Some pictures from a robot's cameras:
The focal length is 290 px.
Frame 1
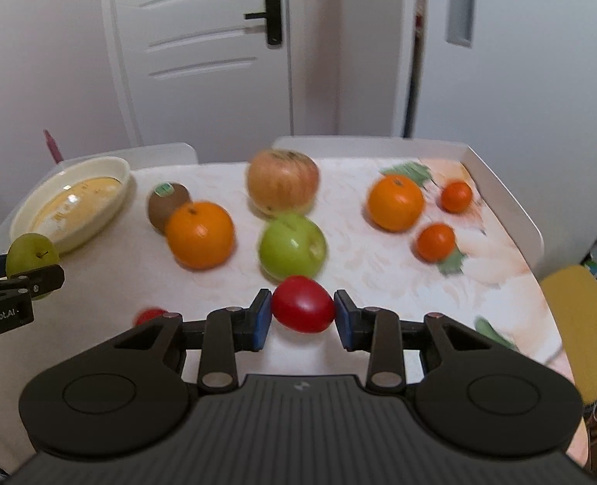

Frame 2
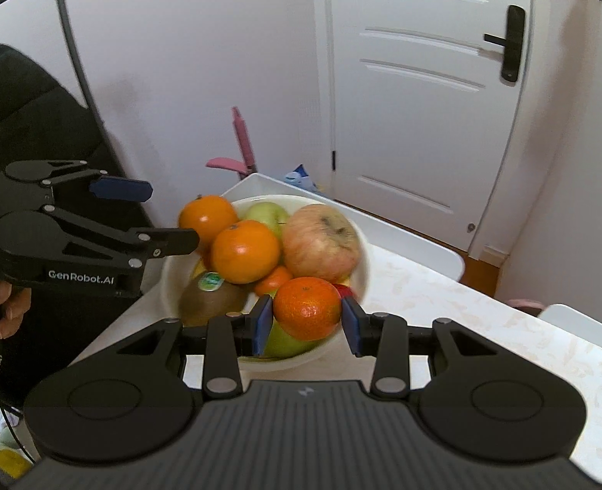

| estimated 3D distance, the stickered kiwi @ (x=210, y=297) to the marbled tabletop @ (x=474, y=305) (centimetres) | 24.7 |
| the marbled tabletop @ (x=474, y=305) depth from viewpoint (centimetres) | 24.3 |
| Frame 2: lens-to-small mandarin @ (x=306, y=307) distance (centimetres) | 13.0 |
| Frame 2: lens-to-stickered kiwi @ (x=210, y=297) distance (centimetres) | 22.7 |
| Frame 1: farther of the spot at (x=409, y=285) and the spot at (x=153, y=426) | spot at (x=409, y=285) |
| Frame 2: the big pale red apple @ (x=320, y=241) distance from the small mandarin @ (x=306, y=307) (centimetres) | 10.4 |
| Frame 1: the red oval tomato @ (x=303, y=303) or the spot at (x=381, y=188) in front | red oval tomato @ (x=303, y=303) |
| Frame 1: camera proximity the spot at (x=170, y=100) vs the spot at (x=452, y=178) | spot at (x=452, y=178) |
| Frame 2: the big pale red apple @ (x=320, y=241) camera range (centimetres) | 22.8 |
